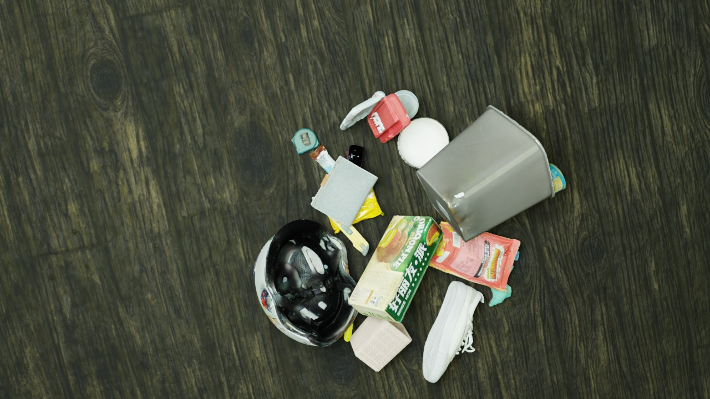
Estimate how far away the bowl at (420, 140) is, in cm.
116.8
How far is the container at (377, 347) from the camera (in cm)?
117.8
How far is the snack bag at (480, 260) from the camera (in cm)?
118.3
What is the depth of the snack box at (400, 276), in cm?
111.1
